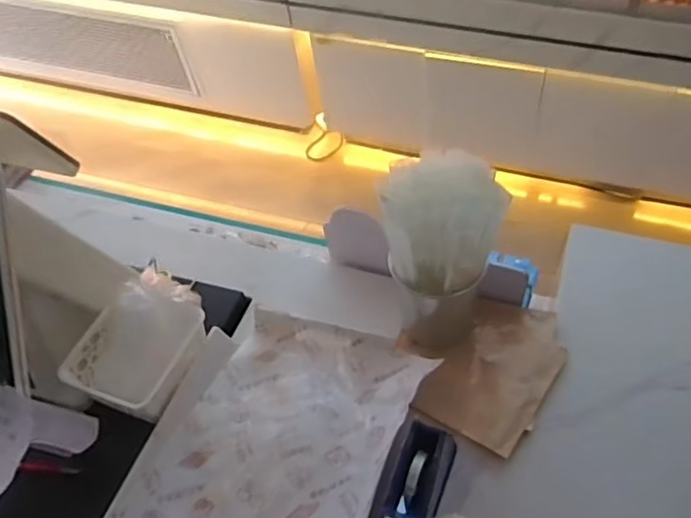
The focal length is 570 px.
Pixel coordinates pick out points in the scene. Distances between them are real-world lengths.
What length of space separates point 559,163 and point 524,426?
1.663 meters

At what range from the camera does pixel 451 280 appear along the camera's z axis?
24.33 inches

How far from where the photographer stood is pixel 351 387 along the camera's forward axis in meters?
0.705

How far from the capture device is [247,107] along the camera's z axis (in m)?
2.485

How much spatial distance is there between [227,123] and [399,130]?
811mm

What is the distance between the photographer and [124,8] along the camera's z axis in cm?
240.8

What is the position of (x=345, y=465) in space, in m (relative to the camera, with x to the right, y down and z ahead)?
(0.002, 0.246, 0.648)

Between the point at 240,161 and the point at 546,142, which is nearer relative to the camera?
the point at 546,142

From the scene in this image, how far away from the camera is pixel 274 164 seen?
2.653m

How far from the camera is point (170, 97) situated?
8.498 ft

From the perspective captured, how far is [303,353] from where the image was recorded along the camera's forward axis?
2.499ft

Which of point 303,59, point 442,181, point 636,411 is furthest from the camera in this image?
point 303,59

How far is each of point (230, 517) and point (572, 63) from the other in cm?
172.6

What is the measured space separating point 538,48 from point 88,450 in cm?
170.7

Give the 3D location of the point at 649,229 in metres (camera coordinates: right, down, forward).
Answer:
(1.227, -0.114, 2.185)

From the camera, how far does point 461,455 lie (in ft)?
2.124

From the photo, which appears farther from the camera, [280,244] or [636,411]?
[280,244]

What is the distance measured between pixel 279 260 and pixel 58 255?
0.930 ft

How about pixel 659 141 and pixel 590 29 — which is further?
pixel 659 141

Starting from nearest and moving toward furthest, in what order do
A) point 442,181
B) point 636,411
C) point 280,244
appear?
1. point 442,181
2. point 636,411
3. point 280,244

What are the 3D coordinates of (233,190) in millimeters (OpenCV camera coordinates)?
(-512, -301, 2810)

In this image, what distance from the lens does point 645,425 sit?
675 mm

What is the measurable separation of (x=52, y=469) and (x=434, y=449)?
453 mm
